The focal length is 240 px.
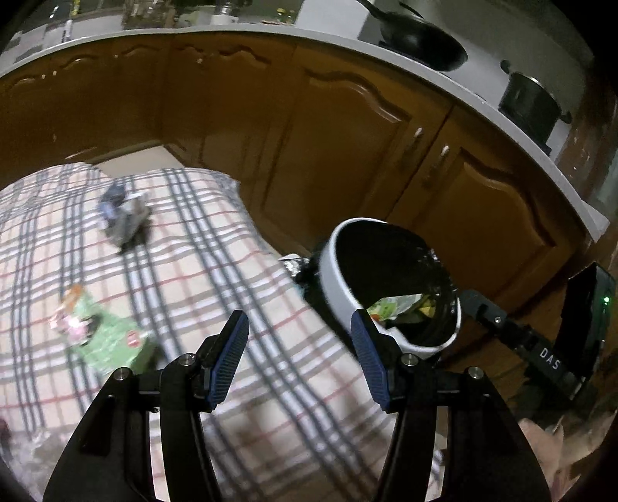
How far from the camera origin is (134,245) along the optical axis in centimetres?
20.9

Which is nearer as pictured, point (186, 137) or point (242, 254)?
point (242, 254)

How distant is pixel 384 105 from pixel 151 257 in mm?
551

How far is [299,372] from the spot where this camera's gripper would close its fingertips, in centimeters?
8.2

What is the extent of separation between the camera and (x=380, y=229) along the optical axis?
330 millimetres

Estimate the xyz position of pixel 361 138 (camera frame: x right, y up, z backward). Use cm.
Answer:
(16.0, 28.7, -53.0)

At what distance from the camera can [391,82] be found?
41.0 cm

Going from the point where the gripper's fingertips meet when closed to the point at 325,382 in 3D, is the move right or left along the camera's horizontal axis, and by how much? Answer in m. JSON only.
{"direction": "right", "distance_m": 0.023}

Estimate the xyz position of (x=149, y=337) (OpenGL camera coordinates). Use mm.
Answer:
(-104, -58, -137)

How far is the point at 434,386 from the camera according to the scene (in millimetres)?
58

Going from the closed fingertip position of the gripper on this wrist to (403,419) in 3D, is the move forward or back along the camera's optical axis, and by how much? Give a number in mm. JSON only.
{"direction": "back", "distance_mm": 82}

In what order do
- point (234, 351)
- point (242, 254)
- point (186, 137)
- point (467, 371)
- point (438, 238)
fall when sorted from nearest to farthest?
point (467, 371) < point (234, 351) < point (242, 254) < point (438, 238) < point (186, 137)

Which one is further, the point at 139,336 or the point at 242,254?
the point at 242,254

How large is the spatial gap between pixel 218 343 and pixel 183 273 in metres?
0.143

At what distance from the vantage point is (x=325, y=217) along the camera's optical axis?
2.345 ft

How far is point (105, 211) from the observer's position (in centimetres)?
18.1

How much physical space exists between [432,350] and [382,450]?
11.1 cm

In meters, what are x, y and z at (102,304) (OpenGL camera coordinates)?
(-0.174, -0.045, -0.156)

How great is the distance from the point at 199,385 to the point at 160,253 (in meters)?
0.188

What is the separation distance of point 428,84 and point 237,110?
64.6cm

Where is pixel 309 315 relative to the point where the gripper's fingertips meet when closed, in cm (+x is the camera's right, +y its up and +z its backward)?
(1.1, -2.0, -7.7)

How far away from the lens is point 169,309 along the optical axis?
0.590ft

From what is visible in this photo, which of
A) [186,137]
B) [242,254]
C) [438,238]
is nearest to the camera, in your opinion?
[242,254]

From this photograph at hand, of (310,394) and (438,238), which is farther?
(438,238)

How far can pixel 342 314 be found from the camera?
22.0 centimetres

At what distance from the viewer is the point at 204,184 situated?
0.302 m
